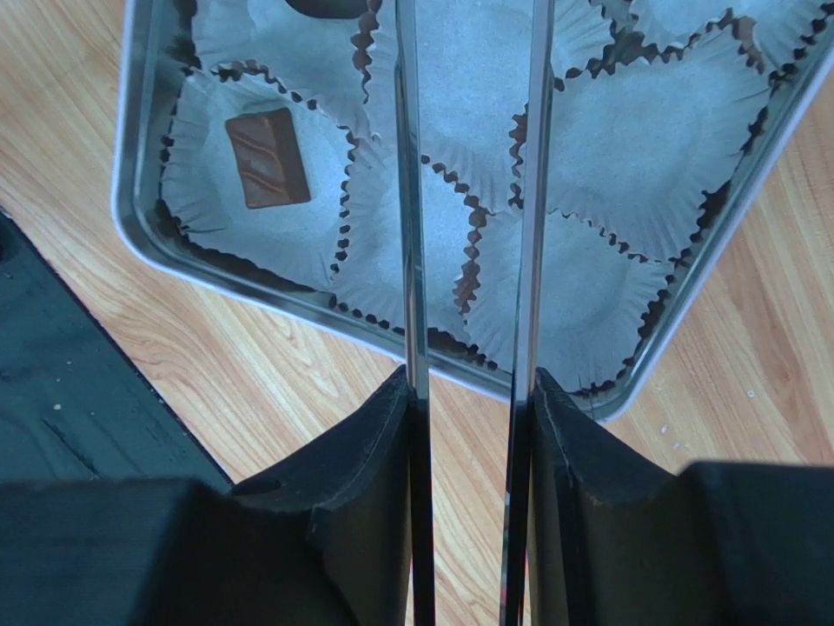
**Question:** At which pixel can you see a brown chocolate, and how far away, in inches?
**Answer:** 268,156, 8.0 inches

